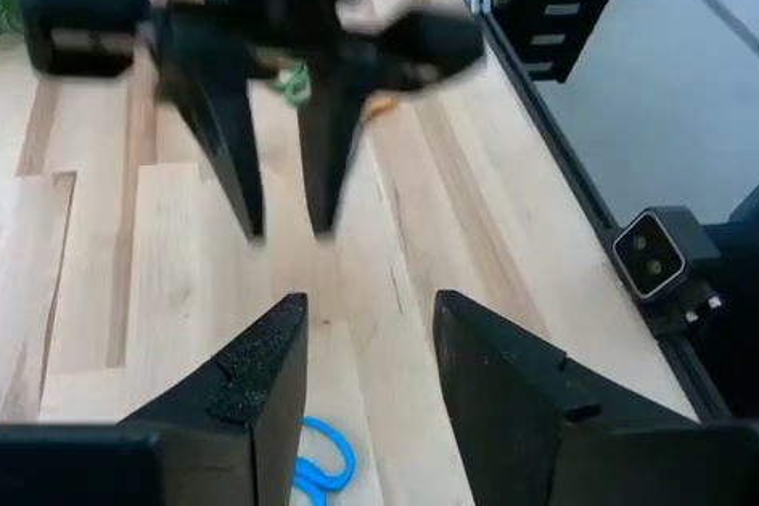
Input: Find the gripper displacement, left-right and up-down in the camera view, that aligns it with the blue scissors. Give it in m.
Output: Shift it 0.016 m to the left and 0.157 m down.
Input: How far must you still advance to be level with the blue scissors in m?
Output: About 0.104 m, forward only.
